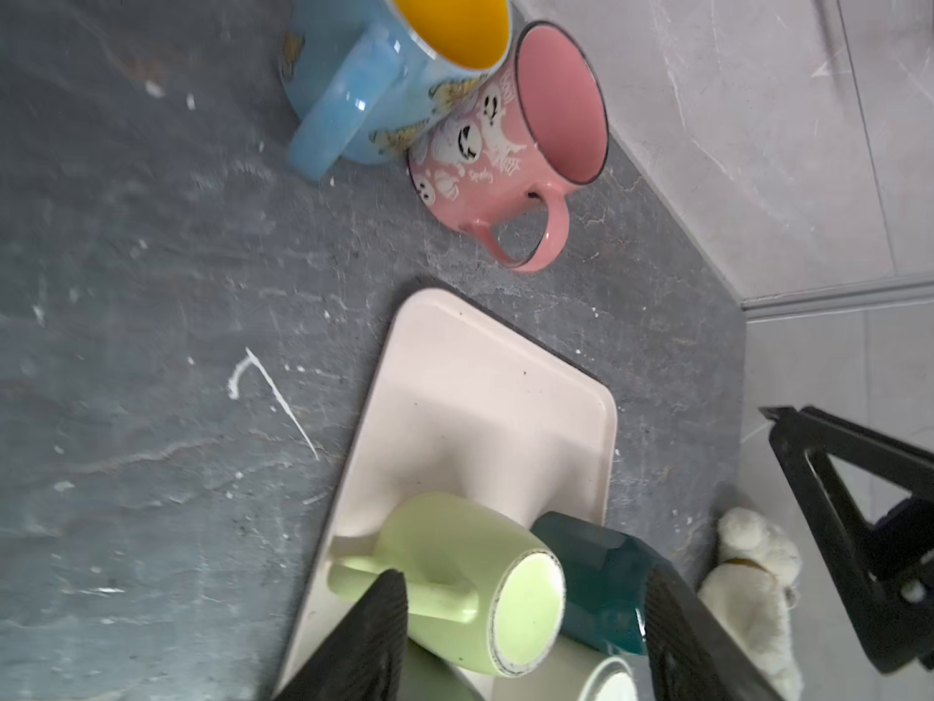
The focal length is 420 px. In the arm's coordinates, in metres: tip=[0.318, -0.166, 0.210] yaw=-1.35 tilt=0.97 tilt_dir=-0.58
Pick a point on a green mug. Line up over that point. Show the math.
Green mug: at (484, 575)
Going straight down, the gripper lands at: (270, 494)
Gap right in the picture ≈ 0.071 m
Gap up in the picture ≈ -0.034 m
Picture right, in the arm's axes = (cos(yaw), sin(yaw)) = (cos(-1.35), sin(-1.35)) = (0.219, -0.976)
Picture up, in the arm's axes = (-sin(yaw), cos(yaw)) = (0.976, 0.219)
Move = gap right × picture right + gap up × picture up = 0.071 × (0.219, -0.976) + (-0.034) × (0.976, 0.219) = (-0.018, -0.077) m
Target = tip + move = (0.318, -0.166) + (-0.018, -0.077) = (0.300, -0.243) m
Distance to move = √((-0.018)² + (-0.077)²) = 0.079 m
Lined up to begin with (within 0.02 m)? 0.079 ≥ 0.02, so no
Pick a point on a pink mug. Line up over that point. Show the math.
Pink mug: at (521, 141)
Going straight down, the gripper lands at: (270, 494)
Gap right in the picture ≈ 0.080 m
Gap up in the picture ≈ 0.180 m
Picture right, in the arm's axes = (cos(yaw), sin(yaw)) = (cos(-1.35), sin(-1.35)) = (0.219, -0.976)
Picture up, in the arm's axes = (-sin(yaw), cos(yaw)) = (0.976, 0.219)
Move = gap right × picture right + gap up × picture up = 0.080 × (0.219, -0.976) + 0.180 × (0.976, 0.219) = (0.193, -0.039) m
Target = tip + move = (0.318, -0.166) + (0.193, -0.039) = (0.511, -0.205) m
Distance to move = √(0.193² + (-0.039)²) = 0.197 m
Lined up to begin with (within 0.02 m)? 0.197 ≥ 0.02, so no
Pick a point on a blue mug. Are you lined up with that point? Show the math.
Blue mug: at (380, 63)
Going straight down, the gripper lands at: (270, 494)
Gap right in the picture ≈ 0.000 m
Gap up in the picture ≈ 0.179 m
Picture right, in the arm's axes = (cos(yaw), sin(yaw)) = (cos(-1.35), sin(-1.35)) = (0.219, -0.976)
Picture up, in the arm's axes = (-sin(yaw), cos(yaw)) = (0.976, 0.219)
Move = gap right × picture right + gap up × picture up = 0.000 × (0.219, -0.976) + 0.179 × (0.976, 0.219) = (0.175, 0.039) m
Target = tip + move = (0.318, -0.166) + (0.175, 0.039) = (0.493, -0.127) m
Distance to move = √(0.175² + 0.039²) = 0.179 m
Lined up (within 0.02 m)? 0.179 ≥ 0.02, so no
